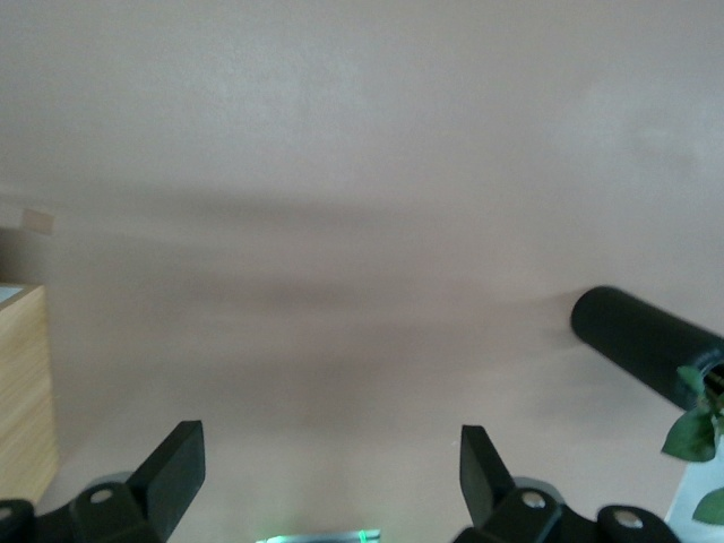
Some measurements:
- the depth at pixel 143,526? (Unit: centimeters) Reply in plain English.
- Pixel 143,526 lies at roughly 8.9 cm from the camera.
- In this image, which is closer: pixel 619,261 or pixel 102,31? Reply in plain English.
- Of pixel 619,261 and pixel 102,31, the lower depth value goes to pixel 102,31.
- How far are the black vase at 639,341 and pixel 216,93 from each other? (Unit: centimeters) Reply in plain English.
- Measured point to point, the black vase at 639,341 and pixel 216,93 are 56.1 cm apart.
